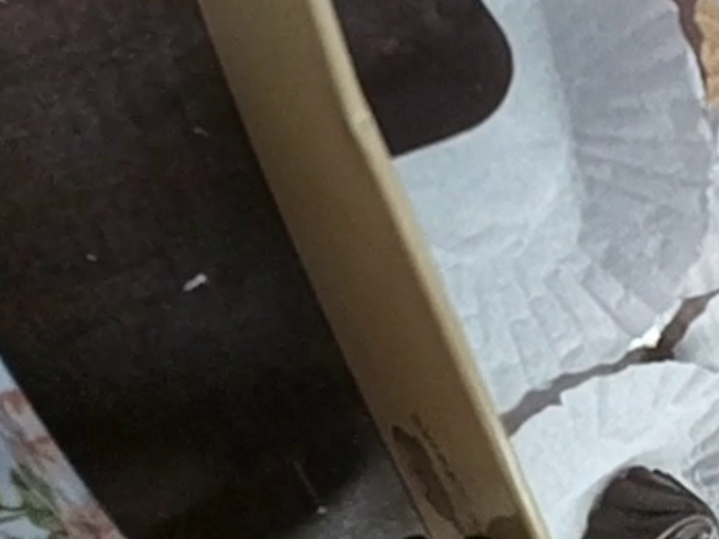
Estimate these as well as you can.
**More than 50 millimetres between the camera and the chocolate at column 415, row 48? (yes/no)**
yes

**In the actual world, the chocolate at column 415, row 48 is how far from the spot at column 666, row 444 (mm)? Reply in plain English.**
Best guess: 91 millimetres.

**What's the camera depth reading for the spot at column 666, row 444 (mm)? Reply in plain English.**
Depth: 128 millimetres.

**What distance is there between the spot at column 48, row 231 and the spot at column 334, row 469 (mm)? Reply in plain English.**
approx 61 millimetres

